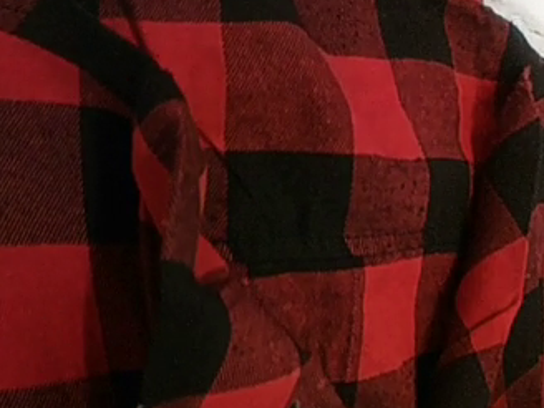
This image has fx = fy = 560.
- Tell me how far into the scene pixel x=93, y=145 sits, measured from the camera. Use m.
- 0.141 m.
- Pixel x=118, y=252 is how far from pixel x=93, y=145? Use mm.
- 29 mm.
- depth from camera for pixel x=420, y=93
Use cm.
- 20.5 cm.
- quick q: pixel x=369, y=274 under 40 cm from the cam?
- Yes.
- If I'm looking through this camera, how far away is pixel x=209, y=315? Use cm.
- 12.1 cm.
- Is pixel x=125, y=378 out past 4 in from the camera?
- Yes.
